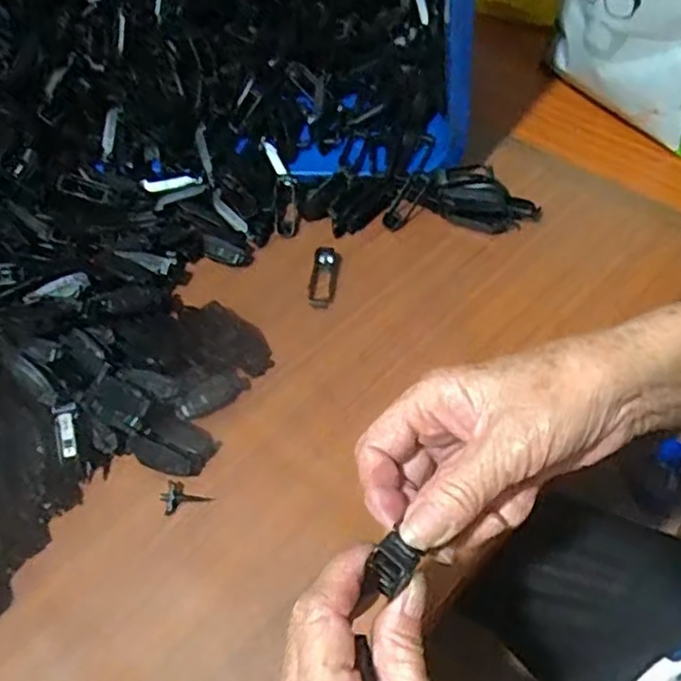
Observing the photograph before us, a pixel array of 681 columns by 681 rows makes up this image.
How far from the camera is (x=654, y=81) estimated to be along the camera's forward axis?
58.9 cm

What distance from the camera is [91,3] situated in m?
0.62

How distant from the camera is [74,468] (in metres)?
0.43

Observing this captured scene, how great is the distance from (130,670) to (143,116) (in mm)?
472

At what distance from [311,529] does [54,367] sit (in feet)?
0.68

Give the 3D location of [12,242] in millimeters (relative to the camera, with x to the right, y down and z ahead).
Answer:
(-277, -82, 571)

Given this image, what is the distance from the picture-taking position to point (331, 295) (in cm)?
53.5

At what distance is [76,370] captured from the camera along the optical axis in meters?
0.47

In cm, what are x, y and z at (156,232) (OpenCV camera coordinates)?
(-15.6, -9.1, 57.2)

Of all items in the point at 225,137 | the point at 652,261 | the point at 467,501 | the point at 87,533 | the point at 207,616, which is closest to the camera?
the point at 467,501

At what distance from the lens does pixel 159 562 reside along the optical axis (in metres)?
0.41

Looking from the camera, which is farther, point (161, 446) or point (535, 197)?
point (535, 197)

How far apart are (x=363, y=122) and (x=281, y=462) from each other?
1.136ft

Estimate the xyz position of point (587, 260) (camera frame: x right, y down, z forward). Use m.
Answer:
(0.204, -0.066, 0.557)

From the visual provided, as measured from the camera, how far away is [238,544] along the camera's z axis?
0.42 metres

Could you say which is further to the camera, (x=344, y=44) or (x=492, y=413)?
(x=344, y=44)

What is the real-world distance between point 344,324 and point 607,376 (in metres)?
0.27

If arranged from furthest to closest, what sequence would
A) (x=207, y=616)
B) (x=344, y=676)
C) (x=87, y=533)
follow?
(x=87, y=533), (x=207, y=616), (x=344, y=676)

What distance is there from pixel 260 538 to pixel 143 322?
186 millimetres

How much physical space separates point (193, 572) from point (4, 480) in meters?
0.13

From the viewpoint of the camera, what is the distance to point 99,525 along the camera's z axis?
437mm

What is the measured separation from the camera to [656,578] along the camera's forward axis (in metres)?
0.68

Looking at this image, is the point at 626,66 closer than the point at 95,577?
No
